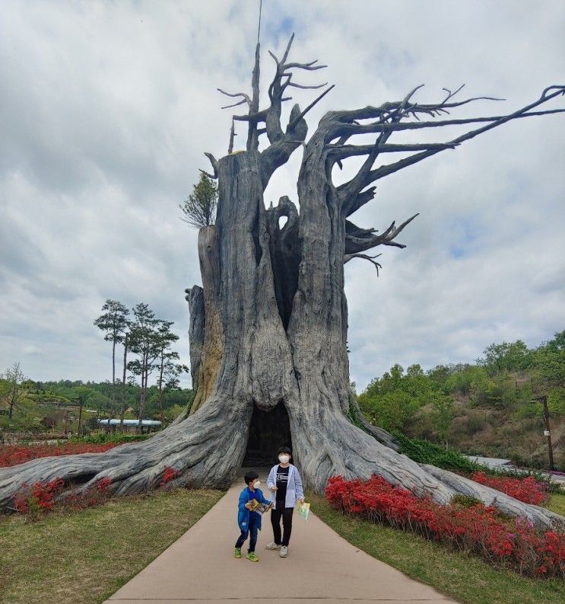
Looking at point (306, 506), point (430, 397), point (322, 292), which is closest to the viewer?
point (306, 506)

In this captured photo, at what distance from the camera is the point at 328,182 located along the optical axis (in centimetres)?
1308

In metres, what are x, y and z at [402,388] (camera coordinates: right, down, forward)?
(11.22, 8.09, 41.06)

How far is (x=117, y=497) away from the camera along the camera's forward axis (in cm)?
755

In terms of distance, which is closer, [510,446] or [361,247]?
[361,247]

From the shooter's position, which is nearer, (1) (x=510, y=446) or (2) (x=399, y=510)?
(2) (x=399, y=510)

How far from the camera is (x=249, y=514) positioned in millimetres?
4562

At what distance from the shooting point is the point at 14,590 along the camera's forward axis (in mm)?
3811

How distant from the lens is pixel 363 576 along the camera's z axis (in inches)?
168

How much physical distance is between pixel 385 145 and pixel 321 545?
11.3m

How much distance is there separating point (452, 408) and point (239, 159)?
28.4 meters

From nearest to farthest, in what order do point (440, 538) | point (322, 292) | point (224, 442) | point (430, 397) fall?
point (440, 538), point (224, 442), point (322, 292), point (430, 397)

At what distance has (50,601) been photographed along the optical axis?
3586 millimetres

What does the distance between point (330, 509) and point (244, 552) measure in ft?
8.84

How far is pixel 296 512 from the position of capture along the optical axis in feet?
23.2

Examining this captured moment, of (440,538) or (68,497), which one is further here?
(68,497)

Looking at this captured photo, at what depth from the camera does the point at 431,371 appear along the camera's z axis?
64.1 m

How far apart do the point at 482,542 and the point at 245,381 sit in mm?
6739

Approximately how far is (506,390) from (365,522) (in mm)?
35831

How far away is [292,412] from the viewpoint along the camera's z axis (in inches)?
411

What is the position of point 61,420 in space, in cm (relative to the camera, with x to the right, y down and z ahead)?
(-2292, 1225, 4572)

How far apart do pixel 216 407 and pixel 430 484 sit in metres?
5.14

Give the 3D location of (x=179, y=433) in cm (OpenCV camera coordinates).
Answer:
(-226, 286, 963)
